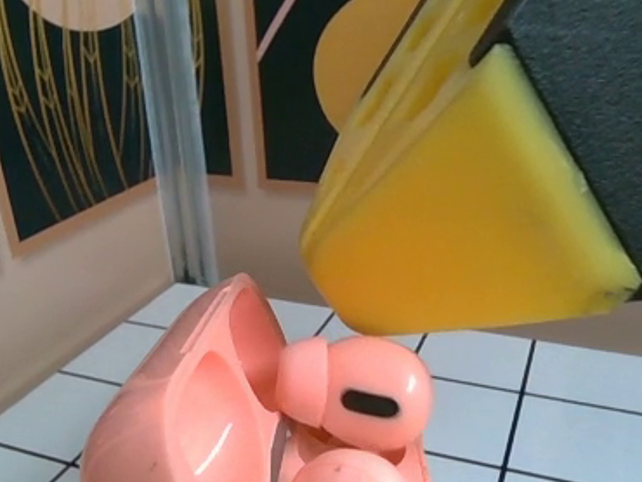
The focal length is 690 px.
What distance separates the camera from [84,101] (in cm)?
67.1

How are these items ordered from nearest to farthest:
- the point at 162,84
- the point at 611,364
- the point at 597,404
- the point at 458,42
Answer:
the point at 458,42 → the point at 597,404 → the point at 611,364 → the point at 162,84

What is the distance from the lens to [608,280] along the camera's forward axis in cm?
7.9

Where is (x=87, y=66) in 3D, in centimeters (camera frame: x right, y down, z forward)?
(-22.2, -16.5, 67.2)

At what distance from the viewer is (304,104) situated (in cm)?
73.4

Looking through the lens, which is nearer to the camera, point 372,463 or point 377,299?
point 372,463

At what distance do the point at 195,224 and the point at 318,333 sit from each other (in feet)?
0.778

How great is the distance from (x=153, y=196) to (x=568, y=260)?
0.742 m

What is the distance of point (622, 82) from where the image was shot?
76mm

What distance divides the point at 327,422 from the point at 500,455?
44.8 cm

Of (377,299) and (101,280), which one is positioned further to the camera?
(101,280)

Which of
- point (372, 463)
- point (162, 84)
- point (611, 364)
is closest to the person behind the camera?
point (372, 463)

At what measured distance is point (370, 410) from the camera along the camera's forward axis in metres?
0.081

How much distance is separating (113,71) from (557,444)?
54.3 cm

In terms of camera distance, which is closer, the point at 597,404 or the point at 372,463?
the point at 372,463

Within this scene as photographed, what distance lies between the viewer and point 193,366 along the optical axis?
70 millimetres

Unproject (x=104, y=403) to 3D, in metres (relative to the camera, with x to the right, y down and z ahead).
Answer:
(-0.181, 0.136, 0.569)

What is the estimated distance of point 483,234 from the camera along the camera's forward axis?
82 millimetres

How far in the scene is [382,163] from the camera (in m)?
0.087

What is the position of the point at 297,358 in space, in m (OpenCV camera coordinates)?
(-0.003, 0.015, 0.085)

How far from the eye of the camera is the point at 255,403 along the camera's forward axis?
82 mm

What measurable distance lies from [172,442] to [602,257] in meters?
0.052
